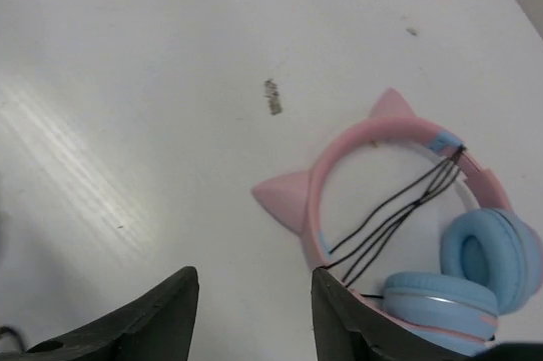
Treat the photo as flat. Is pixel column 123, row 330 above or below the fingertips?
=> Pixel column 123, row 330 appears below the fingertips in the photo.
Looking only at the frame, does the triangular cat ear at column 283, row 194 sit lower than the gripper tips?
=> No.
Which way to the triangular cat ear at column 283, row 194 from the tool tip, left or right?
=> I'm going with right.
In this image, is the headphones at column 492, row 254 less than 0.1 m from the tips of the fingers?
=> no
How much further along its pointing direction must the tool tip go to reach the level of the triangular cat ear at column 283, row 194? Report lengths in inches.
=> Still 5 in.
